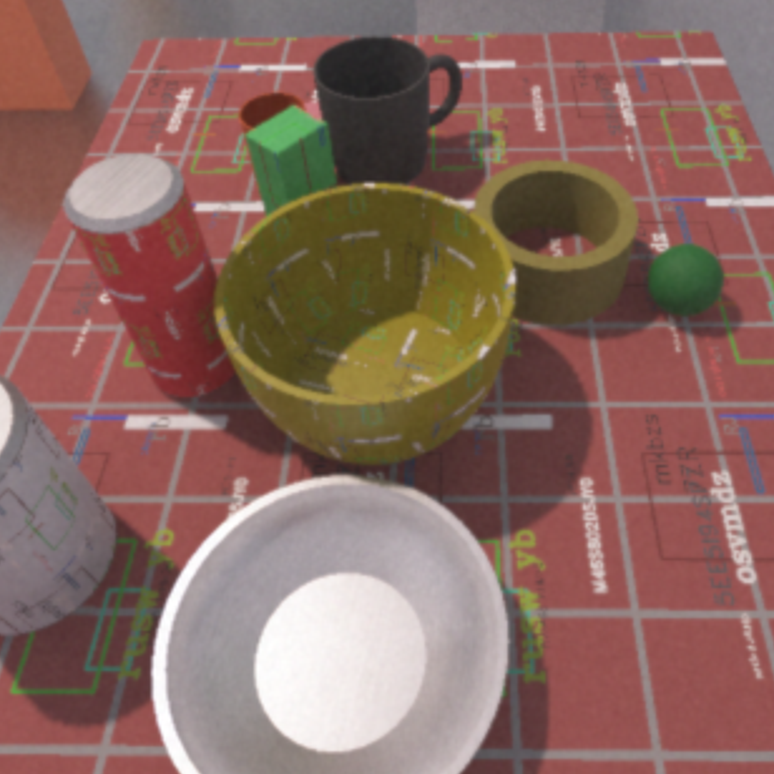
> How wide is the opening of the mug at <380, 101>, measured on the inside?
7.4 cm
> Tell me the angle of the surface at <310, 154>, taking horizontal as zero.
90°
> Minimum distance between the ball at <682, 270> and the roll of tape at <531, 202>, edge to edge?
1.3 cm
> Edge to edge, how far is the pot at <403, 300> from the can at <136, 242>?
0.9 cm
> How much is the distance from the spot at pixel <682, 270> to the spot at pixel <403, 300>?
16.2 cm
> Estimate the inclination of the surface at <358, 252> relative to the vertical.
11°
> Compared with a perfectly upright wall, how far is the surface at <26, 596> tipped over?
0°
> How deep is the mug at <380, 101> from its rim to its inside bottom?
7.1 cm
